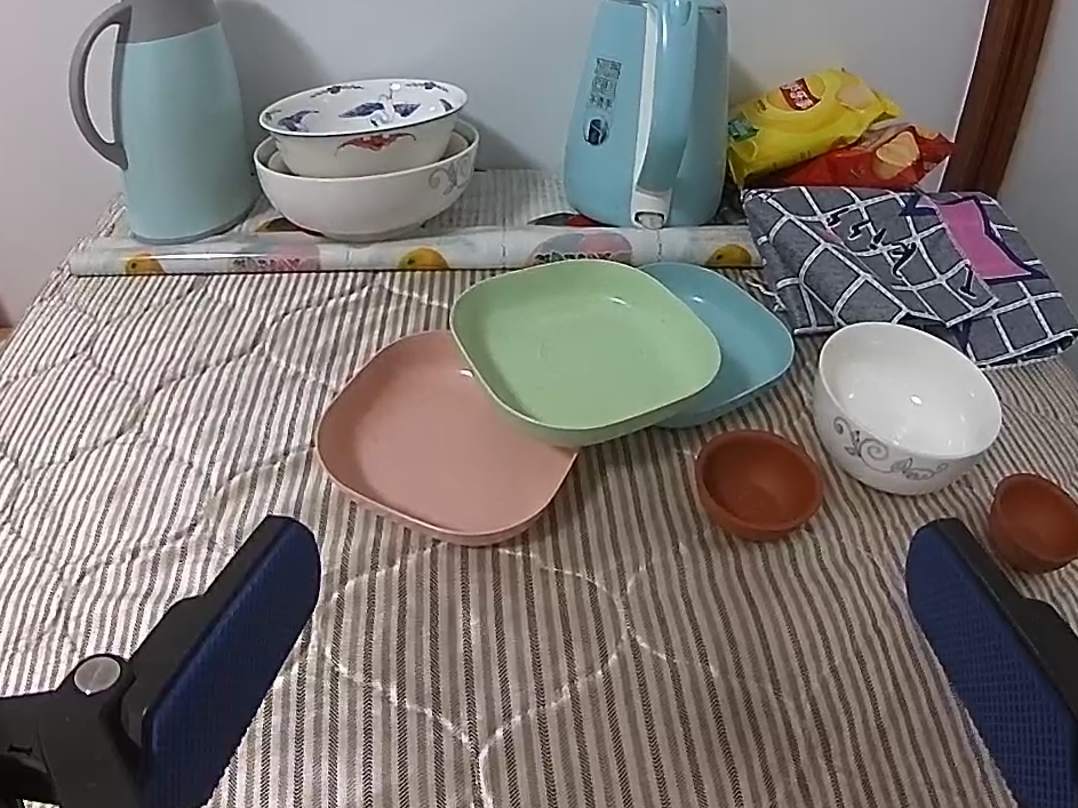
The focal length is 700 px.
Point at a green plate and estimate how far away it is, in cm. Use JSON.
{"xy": [584, 350], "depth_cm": 43.0}
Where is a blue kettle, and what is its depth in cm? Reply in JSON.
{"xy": [648, 128], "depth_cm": 53.3}
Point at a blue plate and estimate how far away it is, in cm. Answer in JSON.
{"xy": [756, 345], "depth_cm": 48.1}
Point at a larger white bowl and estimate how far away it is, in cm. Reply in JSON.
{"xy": [902, 407], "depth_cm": 43.3}
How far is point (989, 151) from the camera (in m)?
0.749
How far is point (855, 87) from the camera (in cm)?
62.9
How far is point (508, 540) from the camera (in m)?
0.353
